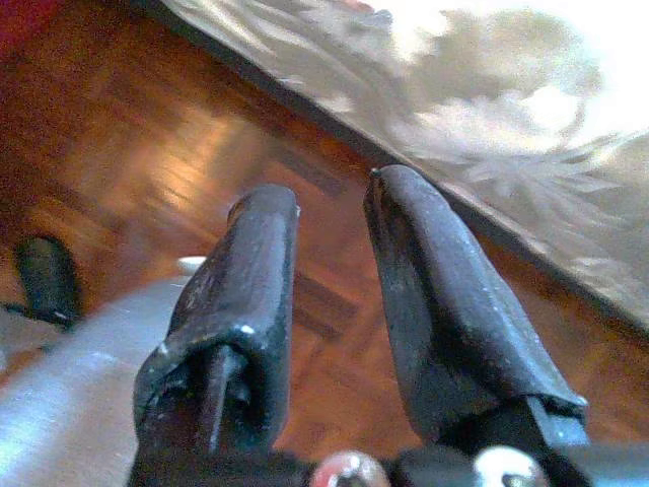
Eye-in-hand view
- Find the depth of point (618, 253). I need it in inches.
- Close to 17.6 inches.
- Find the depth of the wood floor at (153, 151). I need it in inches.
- Close to 24.9 inches.
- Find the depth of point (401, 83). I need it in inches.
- Close to 14.0 inches.
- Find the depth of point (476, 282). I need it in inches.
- Close to 2.4 inches.
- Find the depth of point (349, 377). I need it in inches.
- Close to 28.9 inches.
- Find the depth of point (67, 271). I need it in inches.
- Close to 24.5 inches.
